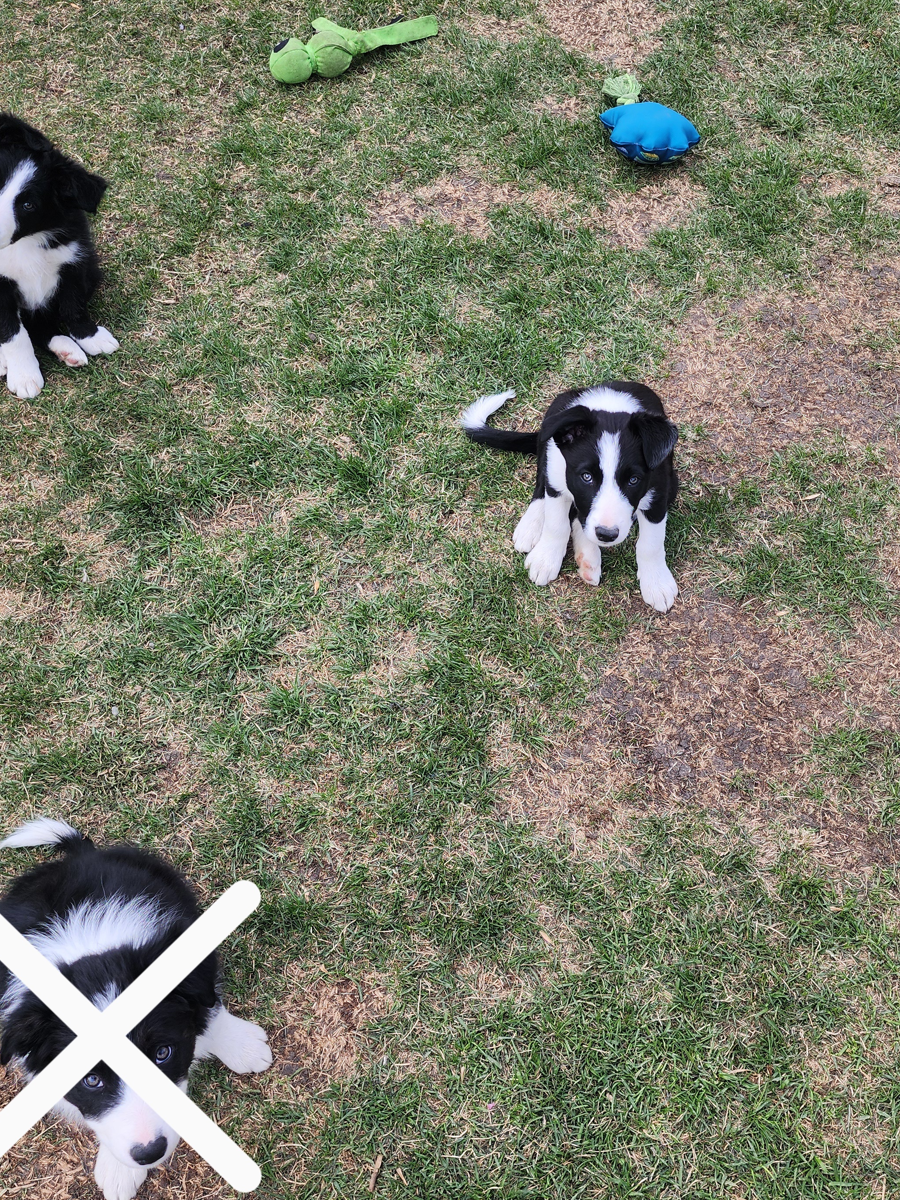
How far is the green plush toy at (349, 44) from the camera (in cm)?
202.4
